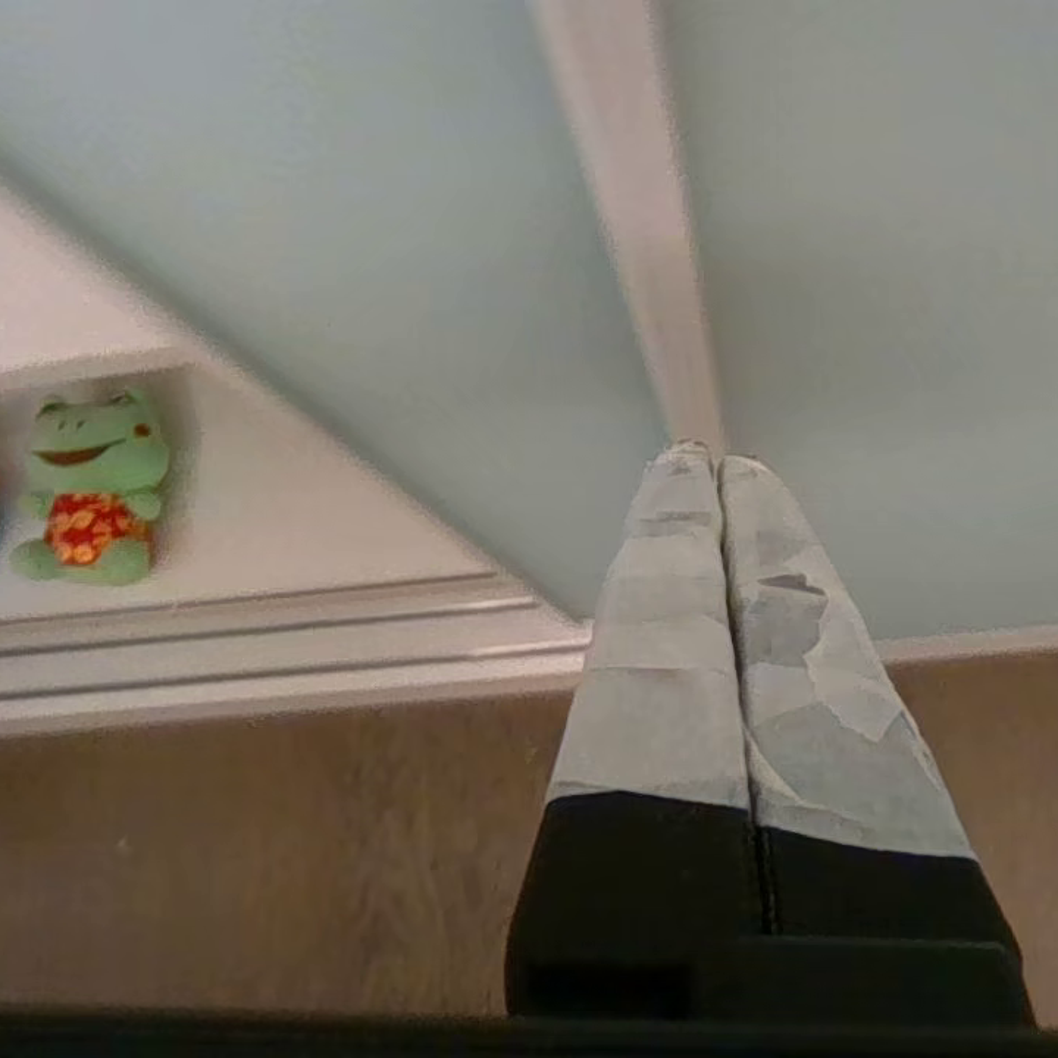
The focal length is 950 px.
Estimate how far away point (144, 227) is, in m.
0.24
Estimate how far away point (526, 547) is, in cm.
56.1
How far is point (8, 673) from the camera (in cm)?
92.1
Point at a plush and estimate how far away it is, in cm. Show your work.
Pixel: (99, 453)
Opposite edges: (81, 583), (106, 401)
Apparent span = sqrt((106 - 81)**2 + (583 - 401)**2) = 184 px
Actual span ~ 17.3 cm
Distance = focal length * actual span / apparent span = 950 * 17.3 / 184 = 89.3 cm
